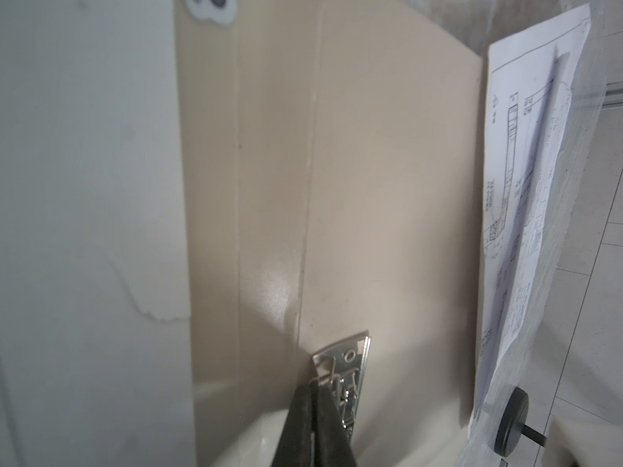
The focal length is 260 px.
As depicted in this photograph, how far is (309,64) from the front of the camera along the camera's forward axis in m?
0.07

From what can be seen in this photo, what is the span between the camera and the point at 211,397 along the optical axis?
7.5 cm

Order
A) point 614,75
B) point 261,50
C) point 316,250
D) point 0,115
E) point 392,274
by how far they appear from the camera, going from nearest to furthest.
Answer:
point 0,115, point 261,50, point 316,250, point 392,274, point 614,75

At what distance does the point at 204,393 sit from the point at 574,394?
2.450 feet

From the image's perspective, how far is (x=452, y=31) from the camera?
11.6 centimetres

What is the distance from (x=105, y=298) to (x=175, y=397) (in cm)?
3.2

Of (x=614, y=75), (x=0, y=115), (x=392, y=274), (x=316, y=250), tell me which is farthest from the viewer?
(x=614, y=75)

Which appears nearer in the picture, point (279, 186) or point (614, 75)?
point (279, 186)

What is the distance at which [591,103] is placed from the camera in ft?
1.34

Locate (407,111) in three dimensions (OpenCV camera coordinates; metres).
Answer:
(0.036, -0.043, 0.102)

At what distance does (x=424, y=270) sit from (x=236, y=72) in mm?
117

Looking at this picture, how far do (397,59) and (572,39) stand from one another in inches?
10.34

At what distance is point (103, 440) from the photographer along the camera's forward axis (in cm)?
5.9

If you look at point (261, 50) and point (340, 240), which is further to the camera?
point (340, 240)

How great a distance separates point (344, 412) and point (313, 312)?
0.194 ft

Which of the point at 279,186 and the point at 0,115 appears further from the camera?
the point at 279,186

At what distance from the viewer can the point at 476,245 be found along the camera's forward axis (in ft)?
0.57

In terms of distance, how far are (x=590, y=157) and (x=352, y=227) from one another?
692 mm

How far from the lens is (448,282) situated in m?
0.16

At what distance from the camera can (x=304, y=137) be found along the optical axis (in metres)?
0.08

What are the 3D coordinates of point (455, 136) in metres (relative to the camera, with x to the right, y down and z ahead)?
(0.069, -0.043, 0.128)

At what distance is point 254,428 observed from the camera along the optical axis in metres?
0.09

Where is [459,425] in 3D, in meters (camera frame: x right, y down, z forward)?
(0.145, 0.175, 0.248)
